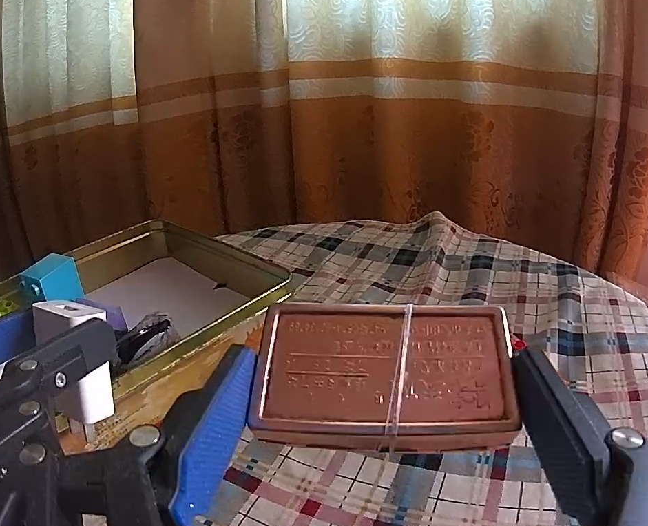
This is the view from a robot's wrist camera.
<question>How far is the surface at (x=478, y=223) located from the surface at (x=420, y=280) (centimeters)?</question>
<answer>Around 32.6 cm.</answer>
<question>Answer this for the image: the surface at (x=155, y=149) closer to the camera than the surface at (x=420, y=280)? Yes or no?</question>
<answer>No.</answer>
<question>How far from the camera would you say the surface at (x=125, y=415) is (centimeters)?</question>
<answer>Around 19.7 cm.</answer>
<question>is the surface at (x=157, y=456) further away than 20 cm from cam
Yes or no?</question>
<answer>No.</answer>
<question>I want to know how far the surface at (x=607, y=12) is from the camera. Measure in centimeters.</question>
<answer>Around 40.3 cm.</answer>
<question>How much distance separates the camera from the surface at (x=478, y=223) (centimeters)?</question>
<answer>Around 63.4 cm.</answer>
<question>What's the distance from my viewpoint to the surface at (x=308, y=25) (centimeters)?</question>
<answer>Around 61.7 cm.</answer>
